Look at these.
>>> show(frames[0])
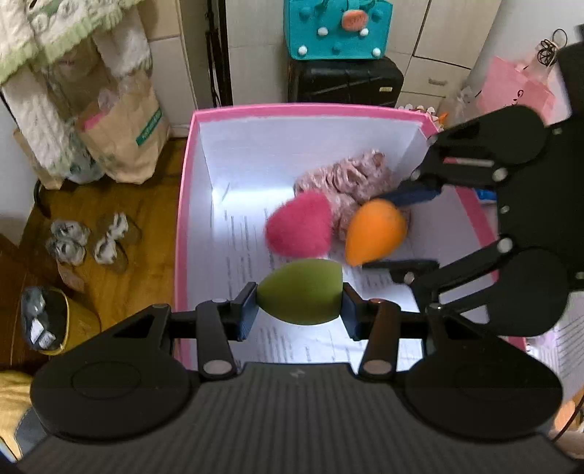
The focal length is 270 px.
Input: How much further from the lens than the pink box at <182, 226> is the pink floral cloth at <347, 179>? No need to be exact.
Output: 4 inches
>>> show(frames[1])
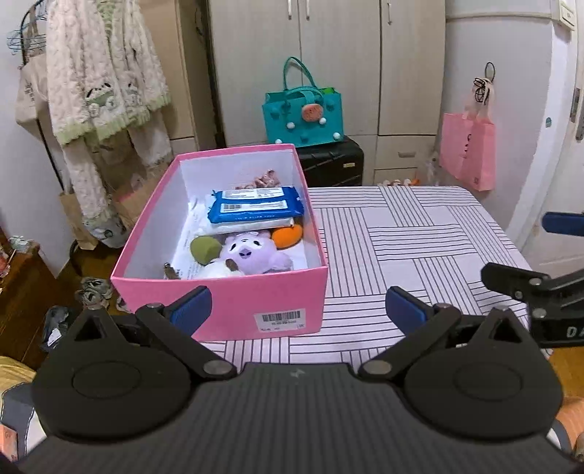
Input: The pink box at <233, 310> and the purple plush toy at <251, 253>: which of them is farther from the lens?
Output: the purple plush toy
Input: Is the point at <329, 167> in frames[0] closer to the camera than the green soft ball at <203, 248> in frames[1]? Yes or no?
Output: yes
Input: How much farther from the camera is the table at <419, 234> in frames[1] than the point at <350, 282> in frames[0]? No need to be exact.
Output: 7 inches
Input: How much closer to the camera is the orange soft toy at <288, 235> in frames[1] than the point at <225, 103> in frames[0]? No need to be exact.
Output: 24 inches
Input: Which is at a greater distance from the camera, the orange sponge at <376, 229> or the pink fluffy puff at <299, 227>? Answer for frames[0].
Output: the pink fluffy puff
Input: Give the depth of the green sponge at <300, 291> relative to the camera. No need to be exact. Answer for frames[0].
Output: 5 inches
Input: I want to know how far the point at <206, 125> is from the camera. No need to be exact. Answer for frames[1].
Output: 51 inches
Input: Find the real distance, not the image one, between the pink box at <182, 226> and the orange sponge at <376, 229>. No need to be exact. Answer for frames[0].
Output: 5 inches
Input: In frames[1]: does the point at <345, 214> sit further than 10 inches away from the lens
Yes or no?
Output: yes
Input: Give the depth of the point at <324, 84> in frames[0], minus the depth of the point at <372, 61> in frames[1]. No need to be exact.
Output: -11 inches
